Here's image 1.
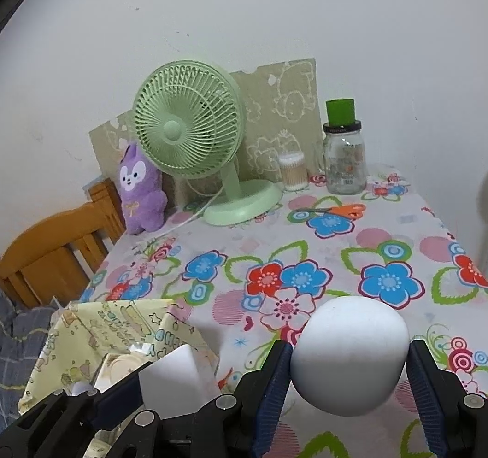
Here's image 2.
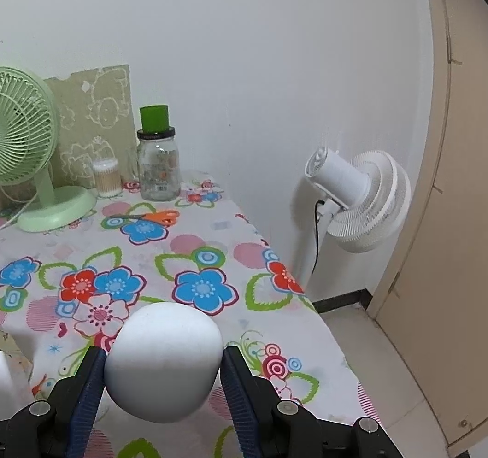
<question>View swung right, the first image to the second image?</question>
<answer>Yes</answer>
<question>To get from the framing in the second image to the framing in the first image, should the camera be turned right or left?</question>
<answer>Left</answer>
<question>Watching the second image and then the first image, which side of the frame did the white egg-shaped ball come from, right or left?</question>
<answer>Left</answer>
